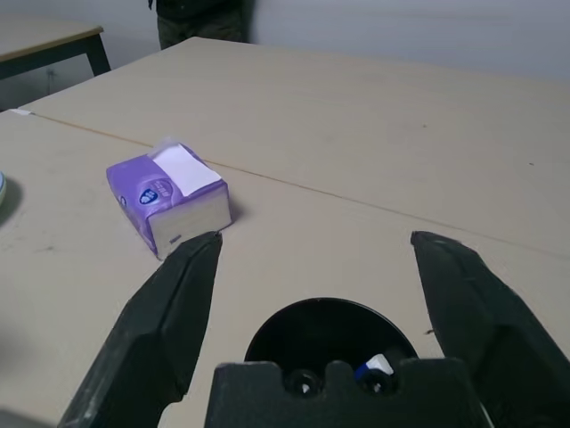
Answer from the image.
Prompt: depth of the spot at pixel (15, 134)
Round it.
Response: approximately 62cm

Prompt: For my depth test, please say which of the spot at pixel (351, 62) and the spot at pixel (126, 187) is the farther object.
Response: the spot at pixel (351, 62)

Prompt: Estimate depth: the spot at pixel (270, 203). Round it.
Response: approximately 44cm

Prompt: Quick check: how far is the spot at pixel (330, 126) from the spot at pixel (471, 336)? Round it.
Response: approximately 55cm

Prompt: Which is nearer to the camera, would you say: the spot at pixel (471, 336) or the spot at pixel (330, 126)?
Response: the spot at pixel (471, 336)

